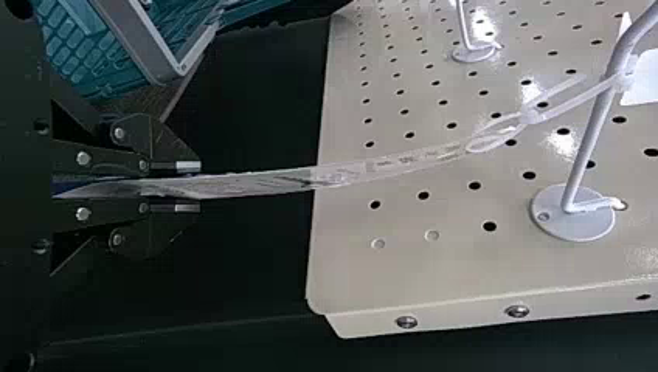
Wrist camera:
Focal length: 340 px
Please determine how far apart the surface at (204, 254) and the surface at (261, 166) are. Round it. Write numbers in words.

Ten centimetres

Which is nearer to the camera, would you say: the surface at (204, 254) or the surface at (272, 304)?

The surface at (272, 304)

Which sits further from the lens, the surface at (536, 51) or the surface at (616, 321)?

The surface at (536, 51)

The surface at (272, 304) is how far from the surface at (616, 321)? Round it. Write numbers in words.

Seventeen centimetres

